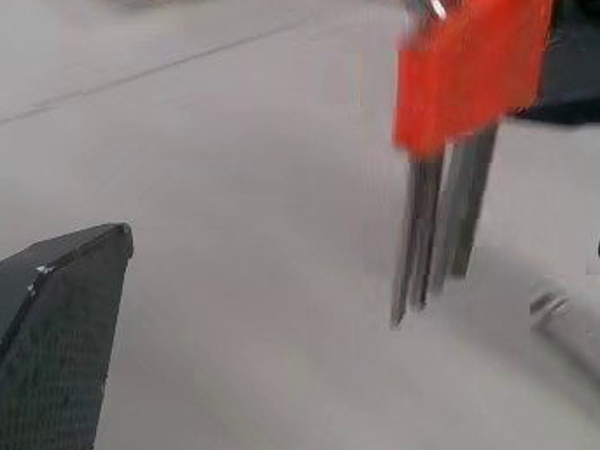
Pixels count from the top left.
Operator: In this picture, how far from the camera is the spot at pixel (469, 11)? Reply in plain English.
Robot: About 86 mm.
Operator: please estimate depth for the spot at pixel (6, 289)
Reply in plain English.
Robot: I'd estimate 72 mm.
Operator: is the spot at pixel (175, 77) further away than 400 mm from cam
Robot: No.
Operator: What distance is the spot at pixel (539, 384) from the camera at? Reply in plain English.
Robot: I'd say 263 mm.
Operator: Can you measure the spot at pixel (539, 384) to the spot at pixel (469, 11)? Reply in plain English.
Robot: Straight line: 209 mm.
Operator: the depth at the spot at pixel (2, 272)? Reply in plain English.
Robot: That's 76 mm.
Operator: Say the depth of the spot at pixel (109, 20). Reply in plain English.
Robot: About 352 mm from the camera.
